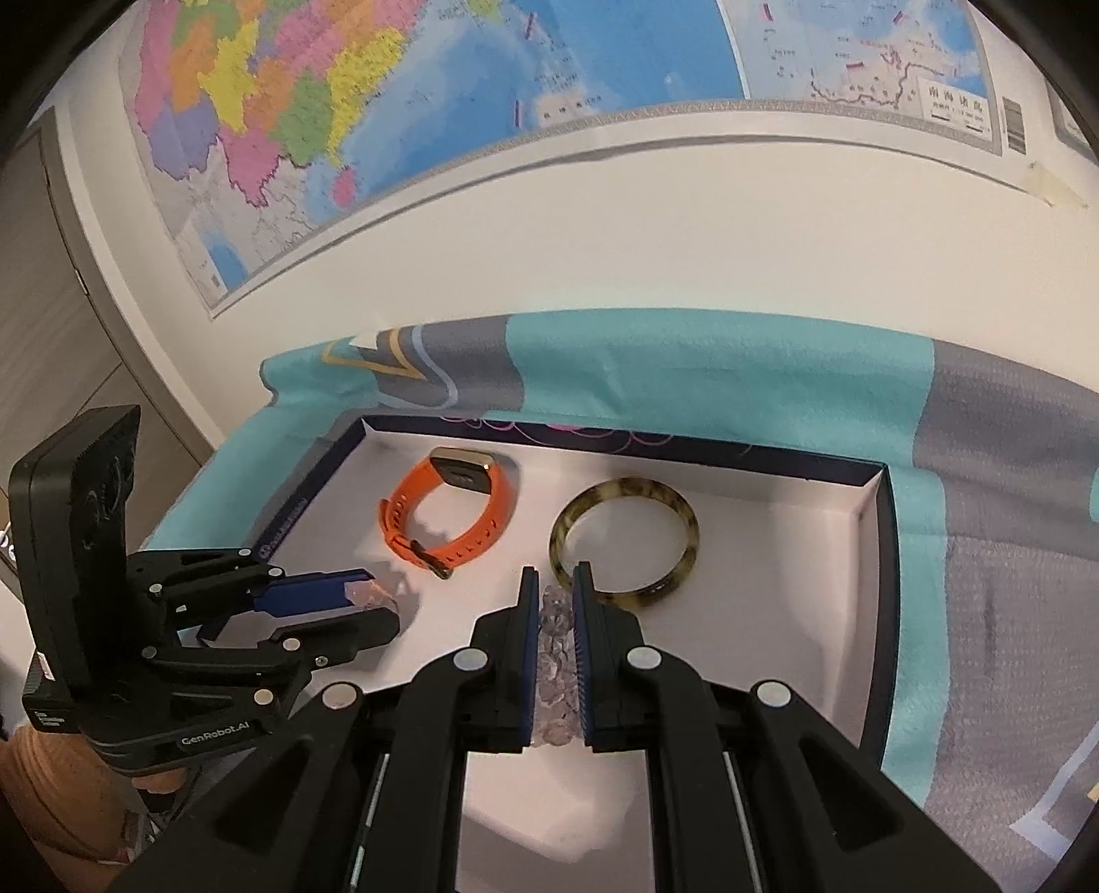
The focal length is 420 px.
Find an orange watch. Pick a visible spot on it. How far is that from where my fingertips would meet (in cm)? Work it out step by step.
Where the fingertips would meet: at (555, 591), depth ≈ 12.9 cm
Orange watch: at (467, 469), depth ≈ 20.5 cm
Forward = object depth − fingertip depth = 20.5 − 12.9 = 7.6 cm
Right of the fingertips ≈ -4.3 cm
Down from the fingertips ≈ -3.9 cm
Distance = √(forward² + right² + down²) = √(7.6² + (-4.3)² + (-3.9)²) = 9.6 cm
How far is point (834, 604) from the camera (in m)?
0.126
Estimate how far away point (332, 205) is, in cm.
25.5
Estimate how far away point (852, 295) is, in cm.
15.8
